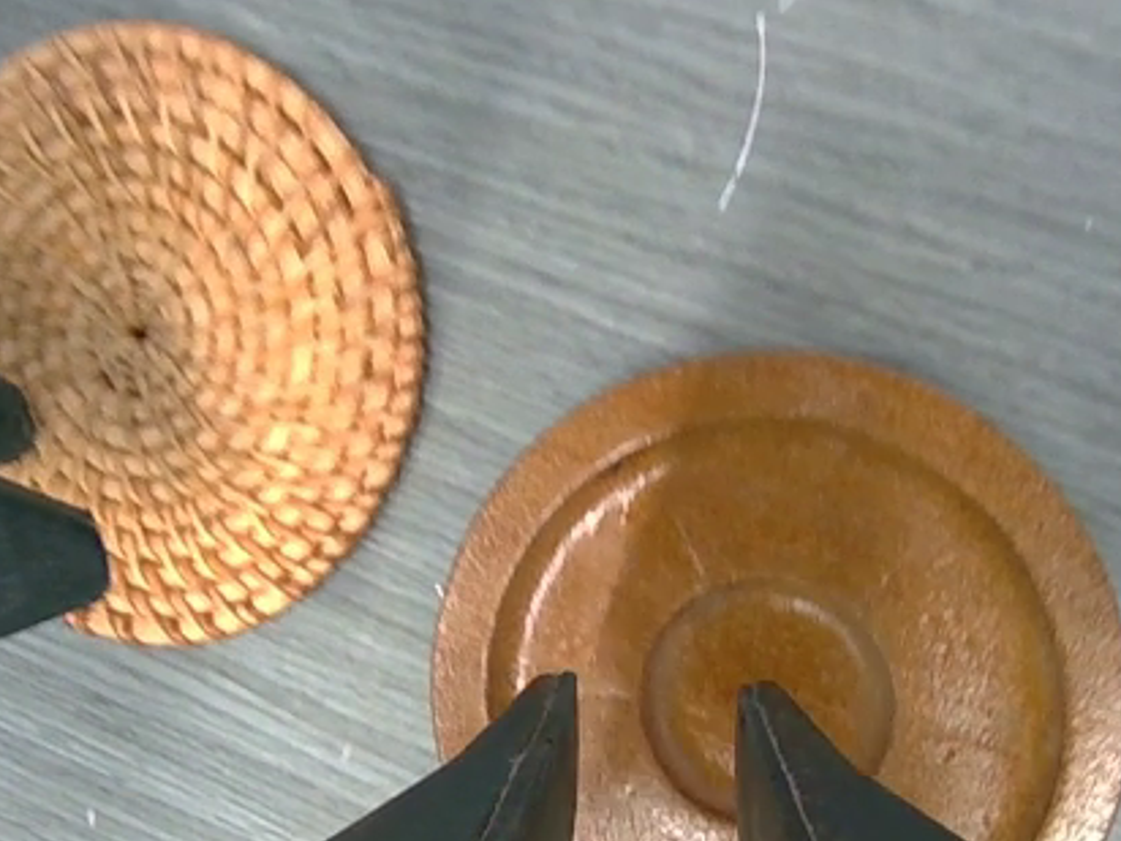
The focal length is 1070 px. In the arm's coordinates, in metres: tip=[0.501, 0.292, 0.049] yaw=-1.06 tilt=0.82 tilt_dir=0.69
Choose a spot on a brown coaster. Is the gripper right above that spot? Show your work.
Brown coaster: at (148, 232)
Spot straight below the gripper: (682, 671)
Error right in the image ≈ -0.094 m
Error up in the image ≈ 0.073 m
Image right, in the arm's axes = (cos(yaw), sin(yaw)) = (cos(-1.06), sin(-1.06)) = (0.489, -0.872)
Image up, in the arm's axes = (-sin(yaw), cos(yaw)) = (0.872, 0.489)
Move = error right * image right + error up * image up = -0.094 * (0.489, -0.872) + 0.073 * (0.872, 0.489) = (0.018, 0.118) m
Target = tip + move = (0.501, 0.292) + (0.018, 0.118) = (0.519, 0.410) m
Length of the move = sqrt(0.018^2 + 0.118^2) = 0.119 m
Lined up (within 0.02 m)? 0.119 >= 0.02, so no
